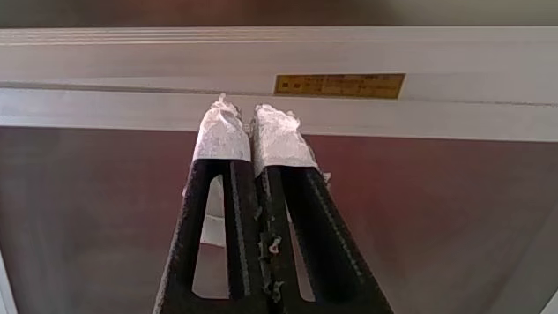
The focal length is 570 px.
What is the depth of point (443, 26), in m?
0.369
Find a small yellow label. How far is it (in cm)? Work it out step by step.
Pixel: (338, 85)
Edges: (274, 86), (401, 86)
Apparent size = 401 - 274 = 127 px
Real size ~ 8.7 cm
Distance = focal length * real size / apparent size = 570 * 8.7 / 127 = 39.0 cm
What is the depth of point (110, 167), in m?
0.436
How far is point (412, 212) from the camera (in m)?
0.471
